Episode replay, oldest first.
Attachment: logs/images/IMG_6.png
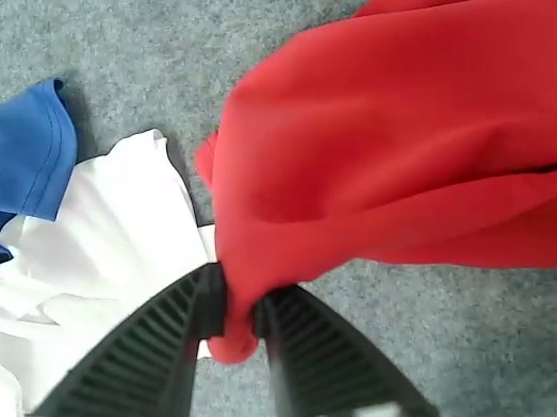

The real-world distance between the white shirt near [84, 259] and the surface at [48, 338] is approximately 44 millimeters.
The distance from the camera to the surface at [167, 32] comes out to 278 millimeters.
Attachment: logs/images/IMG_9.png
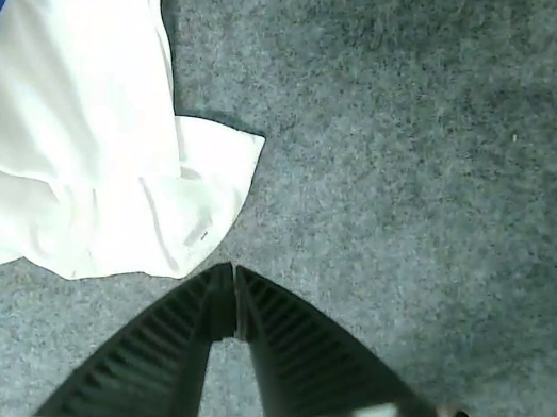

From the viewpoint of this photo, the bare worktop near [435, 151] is 219 millimeters away.
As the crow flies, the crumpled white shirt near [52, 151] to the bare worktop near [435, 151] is 164 millimeters.
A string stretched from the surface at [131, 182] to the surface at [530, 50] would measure 180 millimeters.
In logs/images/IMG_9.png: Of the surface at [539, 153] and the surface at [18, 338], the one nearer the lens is the surface at [539, 153].
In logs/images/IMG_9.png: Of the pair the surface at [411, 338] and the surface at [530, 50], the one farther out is the surface at [411, 338].
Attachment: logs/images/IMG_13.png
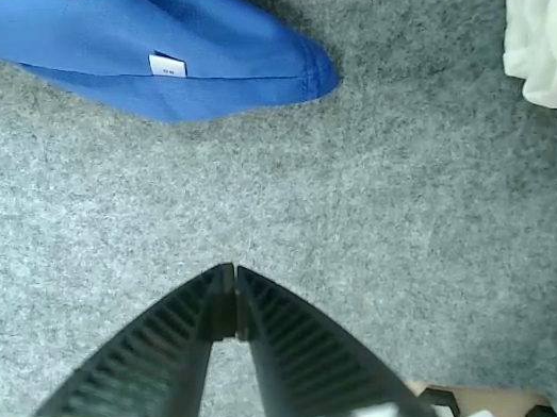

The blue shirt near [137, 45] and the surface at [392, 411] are 155 millimeters apart.
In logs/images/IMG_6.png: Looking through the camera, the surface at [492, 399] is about 258 millimeters away.
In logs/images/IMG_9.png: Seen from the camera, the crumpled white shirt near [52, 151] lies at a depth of 192 millimeters.
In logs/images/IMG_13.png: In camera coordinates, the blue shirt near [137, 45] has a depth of 179 millimeters.
